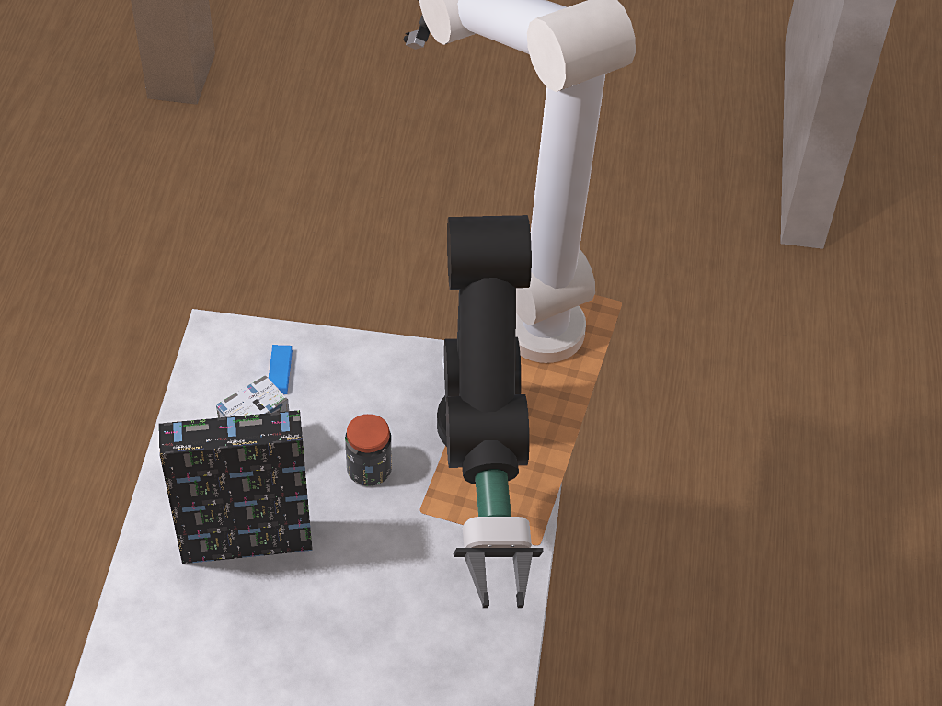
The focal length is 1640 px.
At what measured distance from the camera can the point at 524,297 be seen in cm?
271.4

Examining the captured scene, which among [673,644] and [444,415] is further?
[673,644]

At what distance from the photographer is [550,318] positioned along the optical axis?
2757mm

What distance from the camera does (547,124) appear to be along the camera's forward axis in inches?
95.43

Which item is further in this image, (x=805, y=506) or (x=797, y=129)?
(x=797, y=129)

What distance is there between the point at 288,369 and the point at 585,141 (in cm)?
67.6

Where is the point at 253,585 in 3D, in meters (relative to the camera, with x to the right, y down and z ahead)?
(-0.335, 0.358, 2.521)

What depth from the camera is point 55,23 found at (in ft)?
15.363

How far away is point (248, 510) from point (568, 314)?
675 millimetres

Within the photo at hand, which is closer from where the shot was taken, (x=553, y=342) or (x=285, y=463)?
(x=285, y=463)

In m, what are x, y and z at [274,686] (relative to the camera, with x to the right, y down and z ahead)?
(-0.290, 0.492, 2.415)

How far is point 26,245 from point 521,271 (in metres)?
2.168

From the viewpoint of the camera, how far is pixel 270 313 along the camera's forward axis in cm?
403.1

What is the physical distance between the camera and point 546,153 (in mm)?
2466

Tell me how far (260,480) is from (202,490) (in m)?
0.086

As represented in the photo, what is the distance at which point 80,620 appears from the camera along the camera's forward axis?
348.5cm

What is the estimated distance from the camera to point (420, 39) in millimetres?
2770
